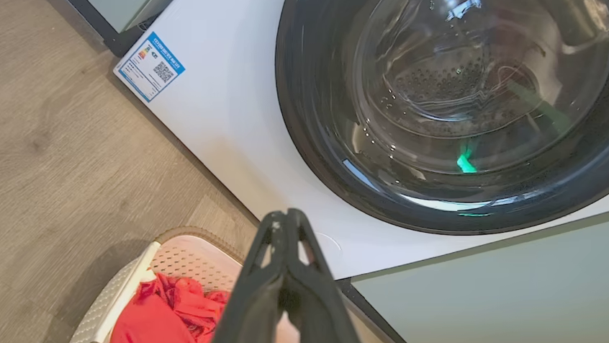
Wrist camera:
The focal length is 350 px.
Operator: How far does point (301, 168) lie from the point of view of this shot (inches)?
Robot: ~23.5 in.
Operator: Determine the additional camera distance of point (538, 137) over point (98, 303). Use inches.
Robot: ~4.3 in.
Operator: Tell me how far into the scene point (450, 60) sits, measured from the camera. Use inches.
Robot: ~18.4 in.
